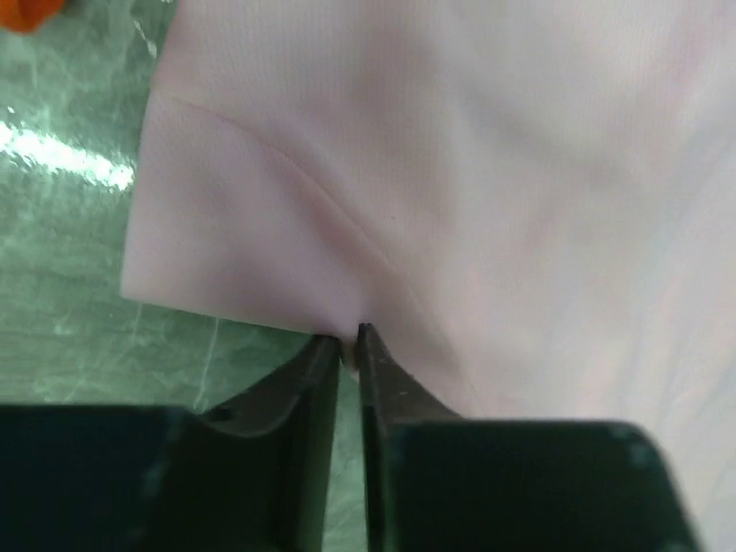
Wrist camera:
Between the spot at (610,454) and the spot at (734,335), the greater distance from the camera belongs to the spot at (734,335).
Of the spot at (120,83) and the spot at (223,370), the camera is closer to the spot at (120,83).
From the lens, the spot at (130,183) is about 11.5 centimetres away.
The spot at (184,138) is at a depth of 11.4 centimetres.
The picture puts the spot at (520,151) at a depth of 14.5 centimetres.
